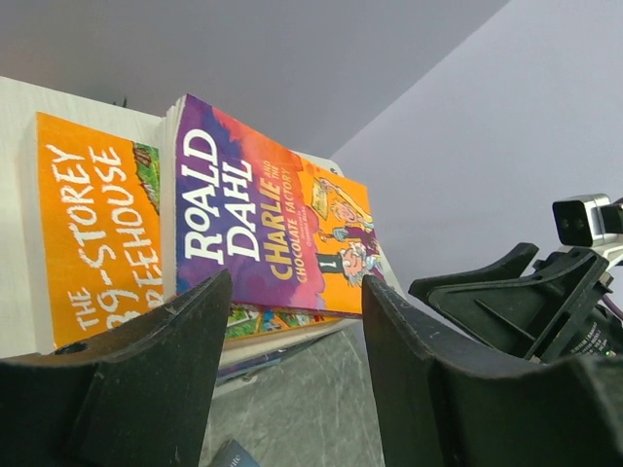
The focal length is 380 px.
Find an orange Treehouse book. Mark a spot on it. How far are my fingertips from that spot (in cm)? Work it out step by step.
Where the fingertips would meet: at (294, 281), depth ≈ 14.9 cm
Orange Treehouse book: at (98, 179), depth ≈ 20.2 cm
Ahead = object depth - fingertip depth = 20.2 - 14.9 = 5.3 cm
Right of the fingertips ≈ -10.7 cm
Down from the fingertips ≈ -4.8 cm
Total distance = sqrt(ahead^2 + right^2 + down^2) = sqrt(5.3^2 + (-10.7)^2 + (-4.8)^2) = 12.9 cm
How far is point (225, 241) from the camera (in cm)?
22.3
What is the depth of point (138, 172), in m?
0.222
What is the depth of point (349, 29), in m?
0.601
